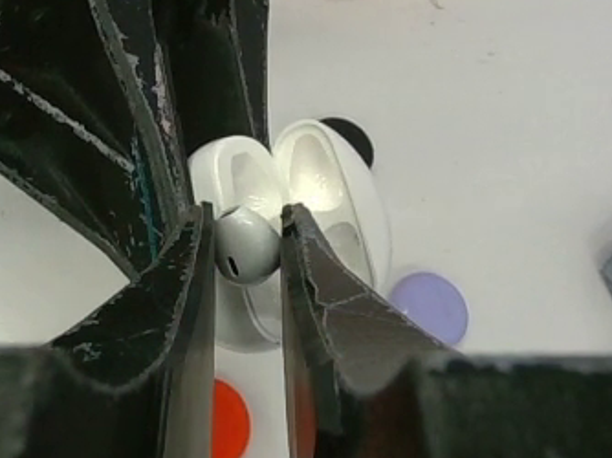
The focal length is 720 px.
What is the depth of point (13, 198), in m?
0.41
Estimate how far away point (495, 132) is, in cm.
54.0
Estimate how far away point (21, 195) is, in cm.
41.2
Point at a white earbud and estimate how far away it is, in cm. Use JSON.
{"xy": [246, 239], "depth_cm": 14.1}
